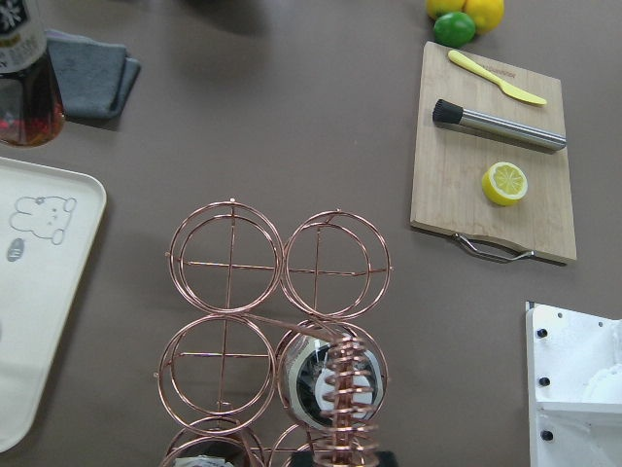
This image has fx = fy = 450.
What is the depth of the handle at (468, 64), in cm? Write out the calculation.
Actual span: about 9.1 cm
Endpoints: (449, 52), (497, 83)
Span in pixels = sqrt((497 - 449)^2 + (83 - 52)^2) = 57 px
Distance from the camera = focal length * actual span / span in pixels = 450 * 9.1 / 57 = 71.8 cm
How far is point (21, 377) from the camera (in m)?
0.46
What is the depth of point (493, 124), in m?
0.66
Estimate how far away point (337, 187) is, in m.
0.61
